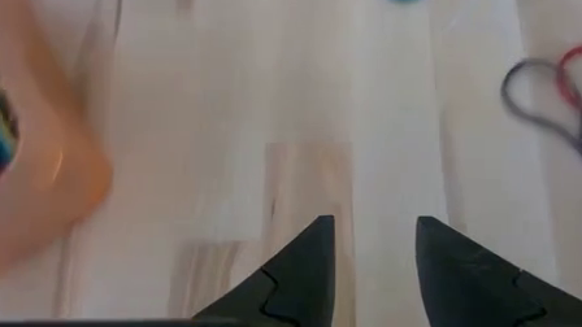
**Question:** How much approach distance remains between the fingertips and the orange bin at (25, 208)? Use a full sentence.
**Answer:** Looking down the gripper's axis, the fingertips are behind the orange bin by 2.1 inches.

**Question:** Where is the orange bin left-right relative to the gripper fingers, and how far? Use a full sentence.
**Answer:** Taken left-right from the claw, the orange bin is located 5.4 inches left.

